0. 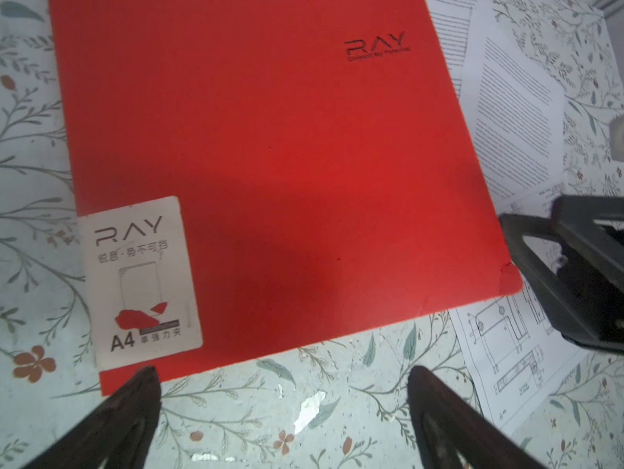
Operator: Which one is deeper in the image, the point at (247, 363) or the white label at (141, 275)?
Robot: point at (247, 363)
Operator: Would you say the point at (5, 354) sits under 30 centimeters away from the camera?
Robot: yes
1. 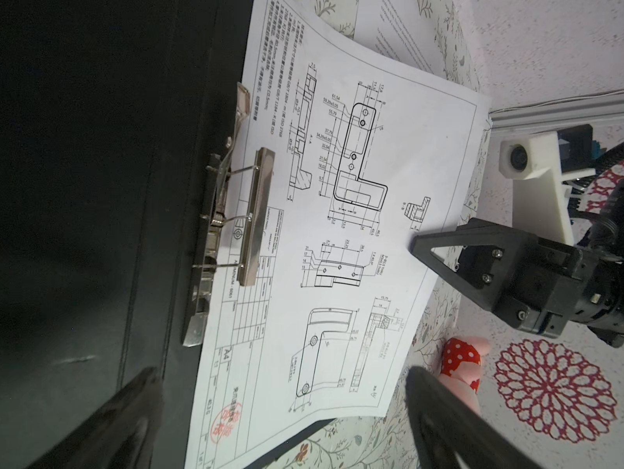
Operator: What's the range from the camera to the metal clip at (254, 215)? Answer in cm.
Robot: 13.6
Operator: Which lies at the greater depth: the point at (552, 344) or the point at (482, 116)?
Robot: point at (552, 344)
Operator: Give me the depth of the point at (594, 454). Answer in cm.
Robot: 53.1
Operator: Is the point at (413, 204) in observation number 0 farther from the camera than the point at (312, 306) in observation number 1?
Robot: no
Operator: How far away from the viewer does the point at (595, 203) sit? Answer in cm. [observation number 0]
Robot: 13.7
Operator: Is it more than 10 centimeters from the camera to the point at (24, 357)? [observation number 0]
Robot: yes
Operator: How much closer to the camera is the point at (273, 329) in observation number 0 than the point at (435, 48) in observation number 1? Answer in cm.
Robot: 21.0
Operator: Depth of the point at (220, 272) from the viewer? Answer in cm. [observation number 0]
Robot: 14.0
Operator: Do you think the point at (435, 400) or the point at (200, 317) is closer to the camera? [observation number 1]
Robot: point at (435, 400)
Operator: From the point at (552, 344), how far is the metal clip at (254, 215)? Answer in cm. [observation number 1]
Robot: 70.7
